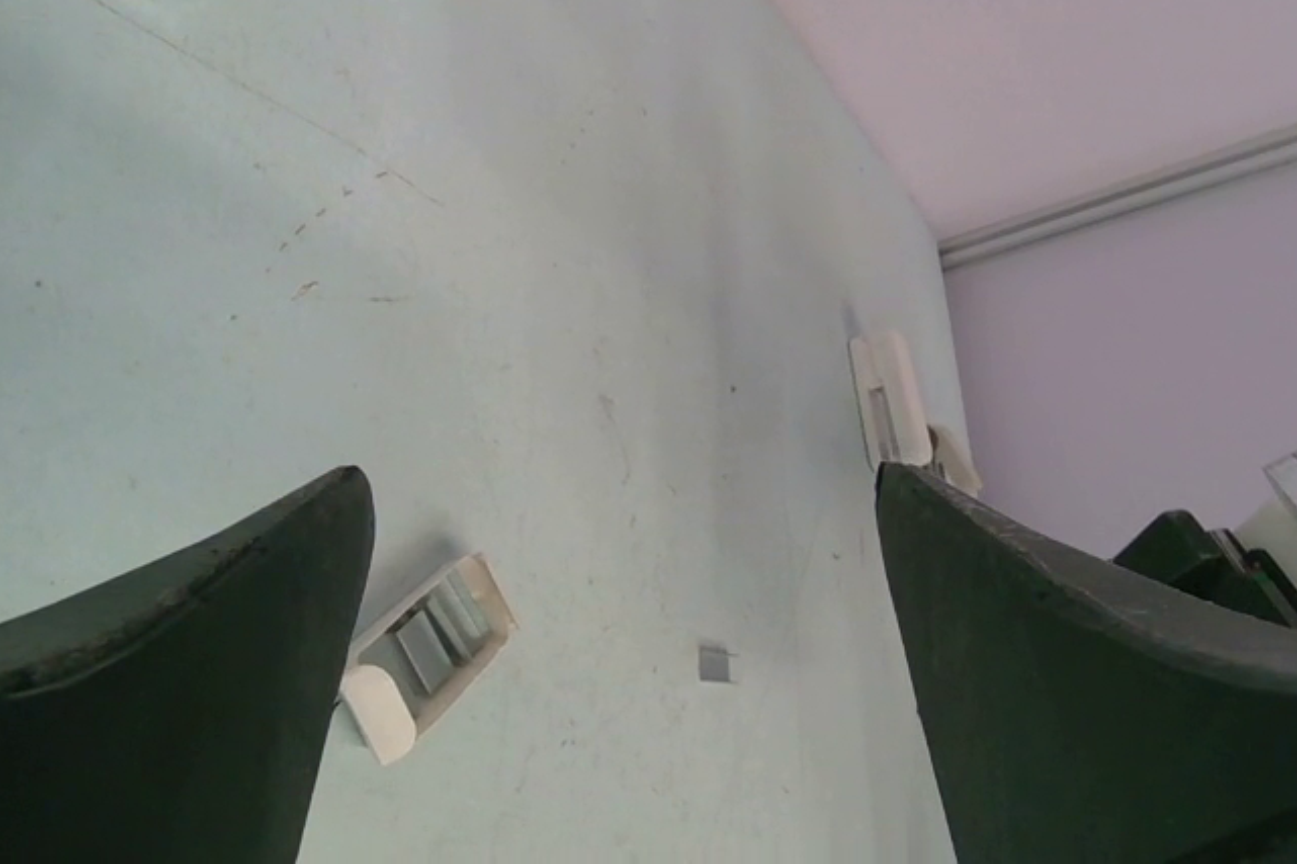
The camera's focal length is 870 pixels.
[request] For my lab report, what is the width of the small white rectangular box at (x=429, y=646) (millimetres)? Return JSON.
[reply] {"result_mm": 33}
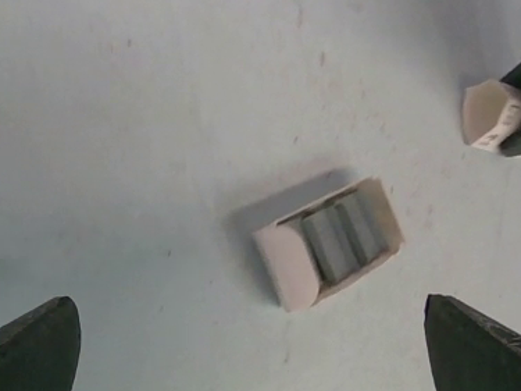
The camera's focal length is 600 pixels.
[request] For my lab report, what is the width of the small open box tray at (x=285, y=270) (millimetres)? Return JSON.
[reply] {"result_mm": 33}
